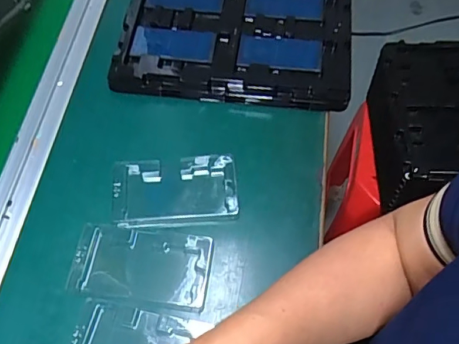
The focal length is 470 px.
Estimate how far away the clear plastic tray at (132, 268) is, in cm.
44.4
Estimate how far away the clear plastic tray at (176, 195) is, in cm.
48.1
